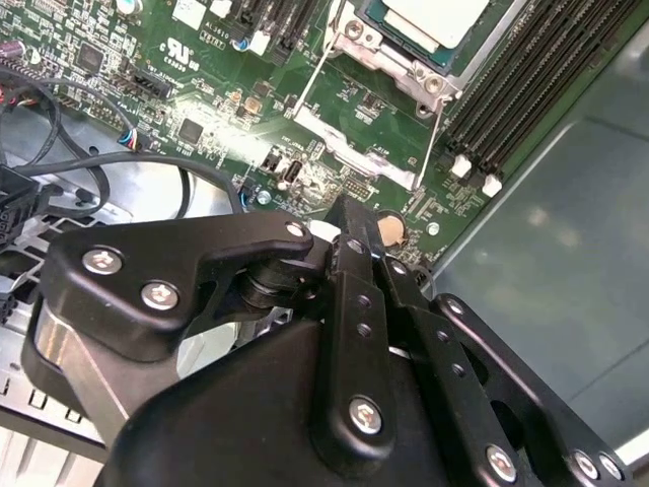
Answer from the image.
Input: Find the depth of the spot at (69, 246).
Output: 6.9 cm
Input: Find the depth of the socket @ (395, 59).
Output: 19.4 cm
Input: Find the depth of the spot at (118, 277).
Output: 6.8 cm
